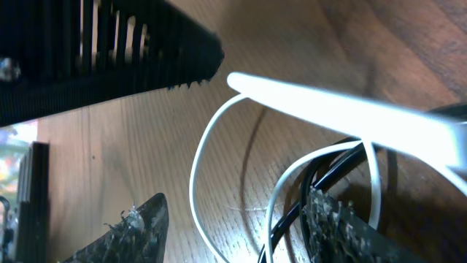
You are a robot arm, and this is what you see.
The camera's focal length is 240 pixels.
(1) Starting from the current fingertip position, how should the arm move in the gripper frame to reach the black slotted housing at x=66, y=82? Tell me briefly.
Solution: 48 millimeters to the left, 55 millimeters up and 4 millimeters back.
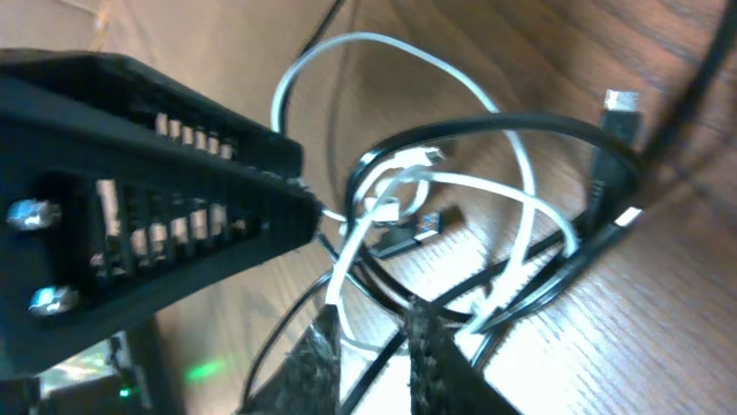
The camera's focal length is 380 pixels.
(2) Starting from the current fingertip position, how should the arm move in the gripper frame to reach the black slotted housing at x=100, y=99? Tell me briefly.
Solution: 90 millimeters to the left, 52 millimeters up and 56 millimeters forward.
